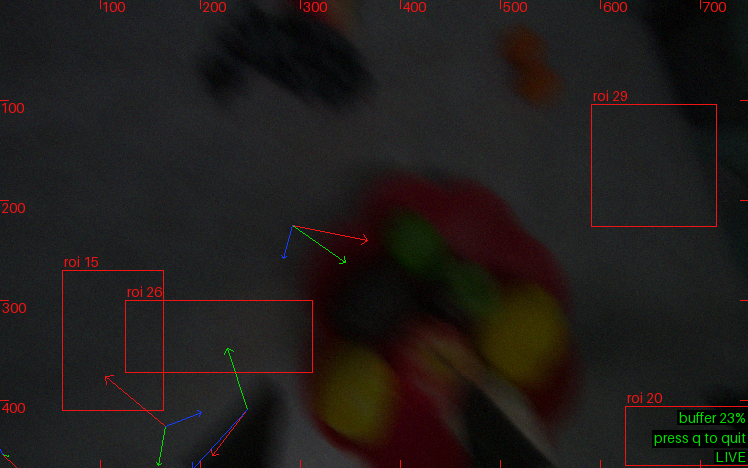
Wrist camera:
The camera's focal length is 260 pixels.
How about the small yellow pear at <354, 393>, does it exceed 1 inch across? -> Yes.
